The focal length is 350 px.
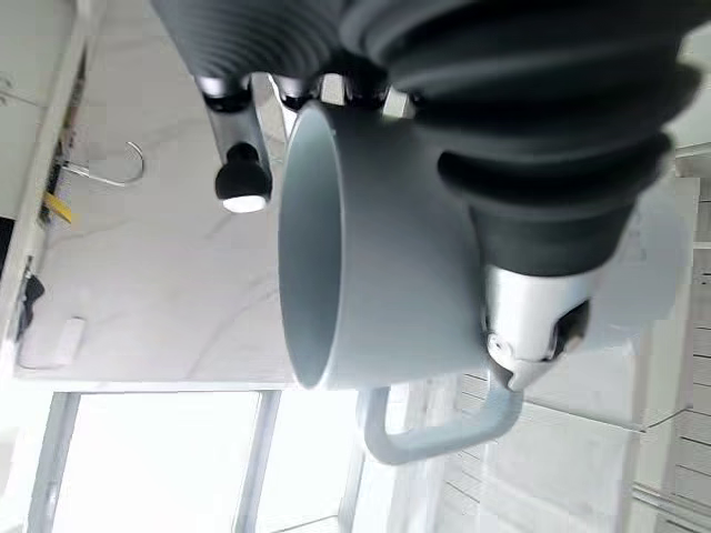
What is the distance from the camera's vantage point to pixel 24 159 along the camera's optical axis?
111.7 centimetres

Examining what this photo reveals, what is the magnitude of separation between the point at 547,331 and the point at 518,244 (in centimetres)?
2.5

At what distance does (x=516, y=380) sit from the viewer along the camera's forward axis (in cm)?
9.2

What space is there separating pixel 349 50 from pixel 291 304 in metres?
0.103

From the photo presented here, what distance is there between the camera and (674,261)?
0.112 meters

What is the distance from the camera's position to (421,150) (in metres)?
0.088

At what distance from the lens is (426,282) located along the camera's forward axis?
0.085 m

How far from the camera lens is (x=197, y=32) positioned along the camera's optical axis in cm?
7.1

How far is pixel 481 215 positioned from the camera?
6.7 centimetres

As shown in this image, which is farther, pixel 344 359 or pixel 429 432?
pixel 429 432

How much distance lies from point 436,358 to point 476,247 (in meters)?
0.031

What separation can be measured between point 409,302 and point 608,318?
0.235 feet

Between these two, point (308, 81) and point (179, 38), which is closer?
point (179, 38)

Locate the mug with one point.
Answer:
[378,267]

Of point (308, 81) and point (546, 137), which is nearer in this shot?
point (546, 137)

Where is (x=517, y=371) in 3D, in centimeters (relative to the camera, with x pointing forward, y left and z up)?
(8.9, -3.9, -2.2)

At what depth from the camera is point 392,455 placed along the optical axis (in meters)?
0.108

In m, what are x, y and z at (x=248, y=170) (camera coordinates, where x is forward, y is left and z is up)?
(0.118, 0.039, 0.039)
